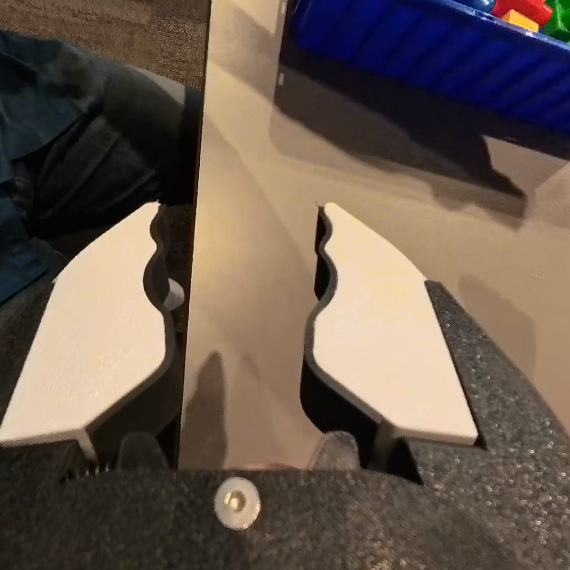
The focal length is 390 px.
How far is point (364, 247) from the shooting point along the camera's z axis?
105mm

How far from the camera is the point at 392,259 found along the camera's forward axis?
0.102 metres

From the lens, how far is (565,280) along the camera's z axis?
0.422 m

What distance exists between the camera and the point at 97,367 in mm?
72

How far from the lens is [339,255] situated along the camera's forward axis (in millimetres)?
102

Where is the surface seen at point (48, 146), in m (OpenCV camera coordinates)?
(-0.282, -0.168, 0.412)

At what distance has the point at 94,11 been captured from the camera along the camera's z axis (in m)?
1.095

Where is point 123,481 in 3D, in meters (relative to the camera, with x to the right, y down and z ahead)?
(-0.022, 0.025, 0.054)

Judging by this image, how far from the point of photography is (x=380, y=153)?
37.5 centimetres

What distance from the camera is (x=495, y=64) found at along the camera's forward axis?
361 millimetres

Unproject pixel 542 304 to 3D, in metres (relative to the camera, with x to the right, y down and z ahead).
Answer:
(0.245, 0.010, 0.406)

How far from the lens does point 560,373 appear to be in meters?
0.397
